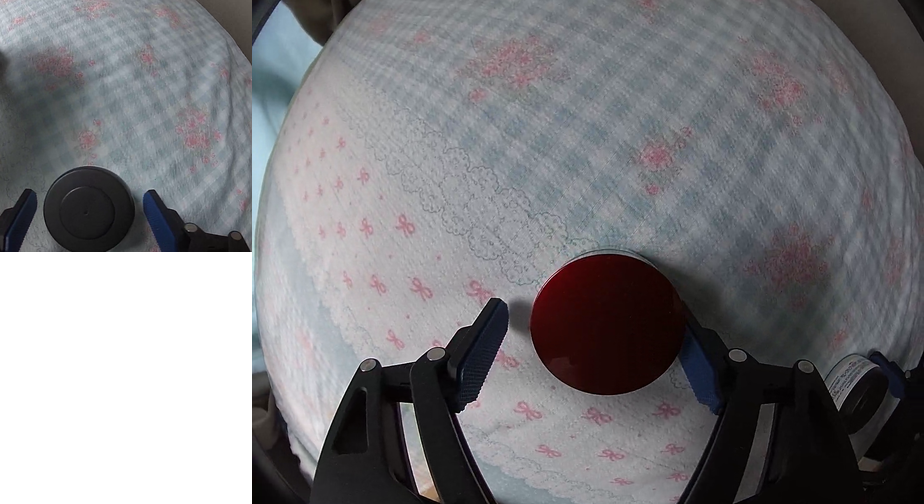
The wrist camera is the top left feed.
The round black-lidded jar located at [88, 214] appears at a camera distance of 8 cm.
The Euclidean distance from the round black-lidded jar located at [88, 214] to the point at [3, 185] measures 9 cm.
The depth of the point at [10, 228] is 6 cm.
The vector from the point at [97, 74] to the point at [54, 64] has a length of 4 cm.
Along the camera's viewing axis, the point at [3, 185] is 11 cm out.
